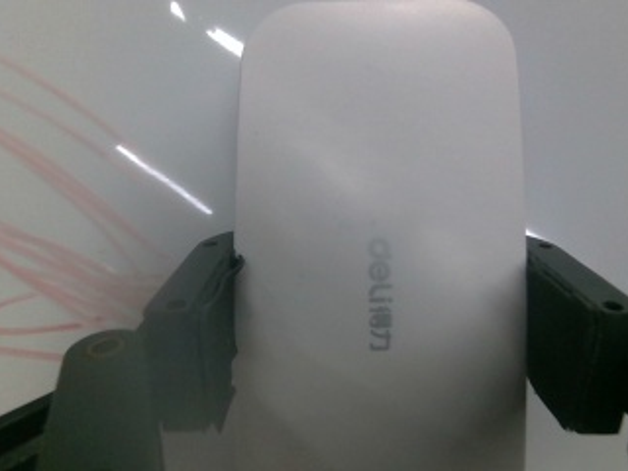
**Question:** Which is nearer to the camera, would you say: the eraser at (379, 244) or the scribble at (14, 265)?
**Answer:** the eraser

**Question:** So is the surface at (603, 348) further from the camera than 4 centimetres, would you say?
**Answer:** yes

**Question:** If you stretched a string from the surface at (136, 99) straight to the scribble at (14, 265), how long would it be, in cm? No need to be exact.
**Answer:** 6 centimetres

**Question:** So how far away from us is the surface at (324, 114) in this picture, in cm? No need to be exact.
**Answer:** 9 centimetres

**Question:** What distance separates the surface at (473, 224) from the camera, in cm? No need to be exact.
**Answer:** 8 centimetres

